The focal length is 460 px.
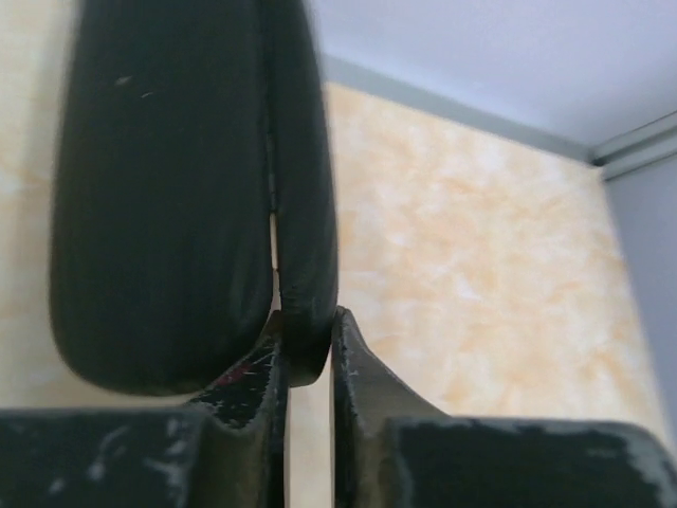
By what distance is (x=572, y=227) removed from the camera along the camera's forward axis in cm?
34.1

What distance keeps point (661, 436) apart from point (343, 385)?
35.4 centimetres

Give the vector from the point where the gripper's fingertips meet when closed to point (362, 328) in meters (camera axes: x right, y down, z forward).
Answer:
(0.018, 0.012, 0.054)

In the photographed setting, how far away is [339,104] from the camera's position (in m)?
0.234

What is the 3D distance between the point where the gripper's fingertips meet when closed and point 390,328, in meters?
0.072

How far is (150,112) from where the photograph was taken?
0.138 metres

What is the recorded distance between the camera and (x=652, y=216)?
0.402m

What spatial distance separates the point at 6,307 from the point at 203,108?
83mm

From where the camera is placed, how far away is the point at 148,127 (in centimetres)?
13.7

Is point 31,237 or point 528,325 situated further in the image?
point 528,325

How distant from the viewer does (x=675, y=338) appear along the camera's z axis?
384mm

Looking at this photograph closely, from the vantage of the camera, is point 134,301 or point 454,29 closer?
point 134,301

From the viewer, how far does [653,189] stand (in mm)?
402

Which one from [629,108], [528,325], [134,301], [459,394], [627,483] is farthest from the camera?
[629,108]

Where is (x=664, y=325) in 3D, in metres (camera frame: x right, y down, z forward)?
(0.277, 0.060, 0.391)

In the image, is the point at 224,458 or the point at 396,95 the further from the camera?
the point at 396,95

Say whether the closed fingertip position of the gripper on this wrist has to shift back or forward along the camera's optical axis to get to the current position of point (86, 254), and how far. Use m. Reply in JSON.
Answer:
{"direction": "back", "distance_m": 0.020}

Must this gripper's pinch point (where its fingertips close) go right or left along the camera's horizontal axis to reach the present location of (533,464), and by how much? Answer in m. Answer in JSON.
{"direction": "right", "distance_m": 0.021}

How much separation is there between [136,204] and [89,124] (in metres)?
0.032

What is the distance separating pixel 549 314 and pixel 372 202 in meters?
0.147

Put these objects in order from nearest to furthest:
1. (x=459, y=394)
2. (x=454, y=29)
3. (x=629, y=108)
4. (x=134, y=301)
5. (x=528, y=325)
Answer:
(x=134, y=301), (x=459, y=394), (x=454, y=29), (x=528, y=325), (x=629, y=108)

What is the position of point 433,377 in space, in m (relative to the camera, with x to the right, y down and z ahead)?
(0.045, 0.059, 0.220)

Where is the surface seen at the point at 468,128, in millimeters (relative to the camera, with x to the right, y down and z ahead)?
(83, -80, 296)

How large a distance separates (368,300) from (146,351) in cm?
10.9

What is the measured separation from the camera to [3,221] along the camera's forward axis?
13.5 centimetres

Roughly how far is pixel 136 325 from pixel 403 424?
0.110 meters

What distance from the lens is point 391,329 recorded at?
213 mm
